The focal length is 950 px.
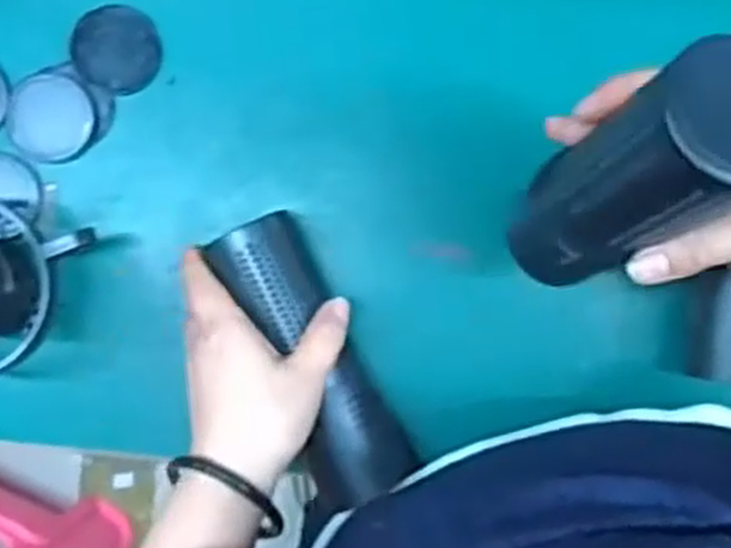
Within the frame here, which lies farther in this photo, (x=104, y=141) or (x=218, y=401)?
(x=104, y=141)

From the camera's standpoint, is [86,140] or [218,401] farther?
[86,140]

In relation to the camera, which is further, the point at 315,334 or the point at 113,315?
the point at 113,315

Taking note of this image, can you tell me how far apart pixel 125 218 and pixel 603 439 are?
11.89 inches

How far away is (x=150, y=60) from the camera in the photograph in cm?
55.3

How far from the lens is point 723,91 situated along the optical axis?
32.3cm

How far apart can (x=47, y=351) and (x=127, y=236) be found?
0.285 feet

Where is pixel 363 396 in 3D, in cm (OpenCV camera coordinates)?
(-0.1, 6.6, 51.3)

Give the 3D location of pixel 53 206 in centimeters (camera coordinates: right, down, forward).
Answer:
(-18.3, -4.0, 55.6)

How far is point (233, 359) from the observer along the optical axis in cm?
46.6

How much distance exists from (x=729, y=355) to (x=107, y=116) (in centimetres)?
37.5

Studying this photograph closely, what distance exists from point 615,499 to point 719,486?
47mm

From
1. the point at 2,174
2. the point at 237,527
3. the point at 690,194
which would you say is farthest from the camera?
the point at 2,174

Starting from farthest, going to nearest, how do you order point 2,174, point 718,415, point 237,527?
point 2,174 → point 718,415 → point 237,527

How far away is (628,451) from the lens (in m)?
0.427

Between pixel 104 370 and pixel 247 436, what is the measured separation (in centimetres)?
18.0

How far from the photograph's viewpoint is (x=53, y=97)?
554 mm

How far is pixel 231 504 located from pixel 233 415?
44 mm

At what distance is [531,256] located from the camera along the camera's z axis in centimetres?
45.2

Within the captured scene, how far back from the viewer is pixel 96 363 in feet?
1.933

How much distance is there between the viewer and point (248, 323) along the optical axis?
1.583ft

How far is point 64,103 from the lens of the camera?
1.817 feet

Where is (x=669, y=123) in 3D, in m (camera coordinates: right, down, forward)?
(0.101, -0.050, 0.318)
